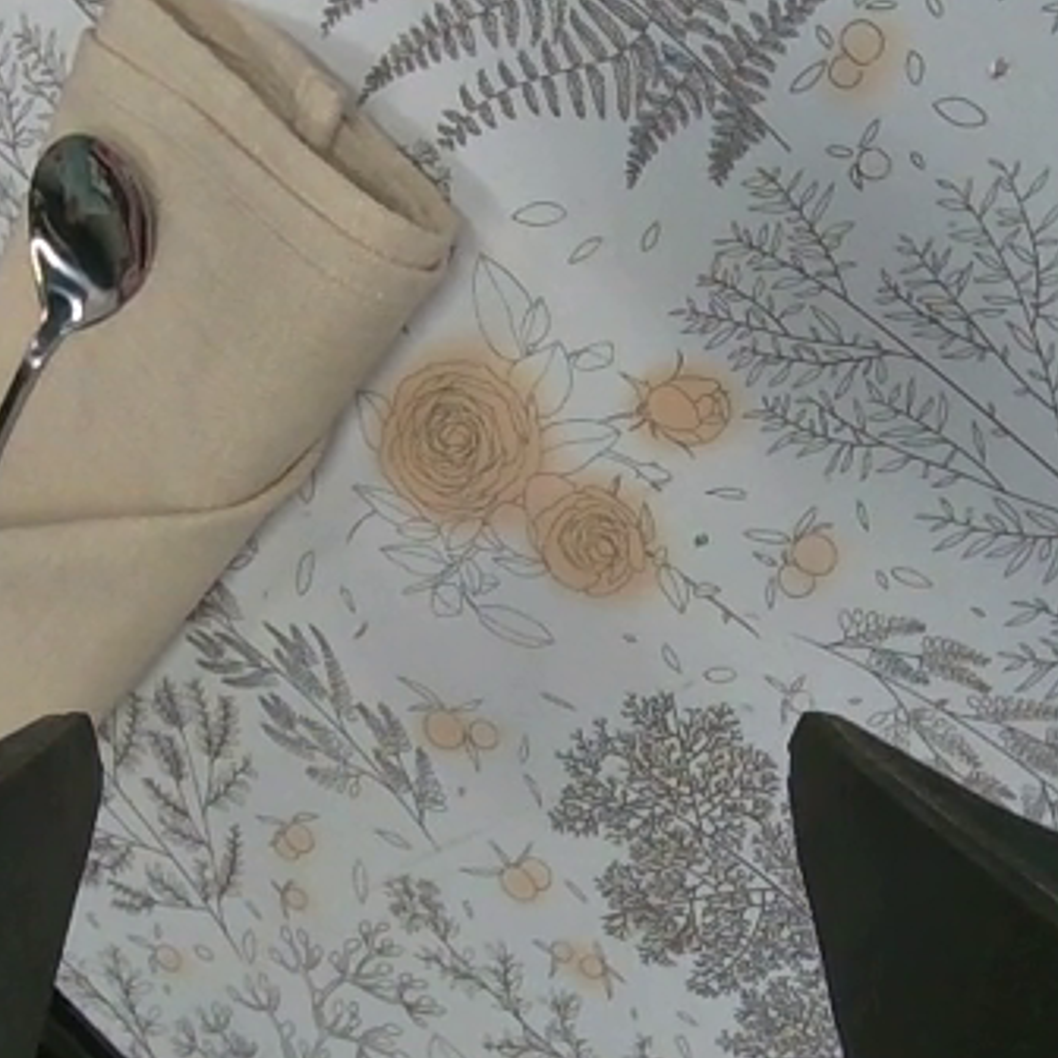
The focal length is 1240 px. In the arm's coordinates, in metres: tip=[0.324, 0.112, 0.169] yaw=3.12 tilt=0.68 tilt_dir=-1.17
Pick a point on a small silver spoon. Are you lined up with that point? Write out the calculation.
Small silver spoon: pixel (89, 206)
Spot straight below the gripper: (659, 498)
Gap right in the image ≈ -0.129 m
Gap up in the image ≈ 0.067 m
Image right, in the arm's axes = (cos(yaw), sin(yaw)) = (cos(3.12), sin(3.12)) = (-1.000, 0.022)
Image up, in the arm's axes = (-sin(yaw), cos(yaw)) = (-0.022, -1.000)
Move = gap right * image right + gap up * image up = -0.129 * (-1.000, 0.022) + 0.067 * (-0.022, -1.000) = (0.128, -0.070) m
Target = tip + move = (0.324, 0.112) + (0.128, -0.070) = (0.452, 0.042) m
Length of the move = sqrt(0.128^2 + (-0.070)^2) = 0.146 m
Lined up (within 0.02 m)? 0.146 >= 0.02, so no
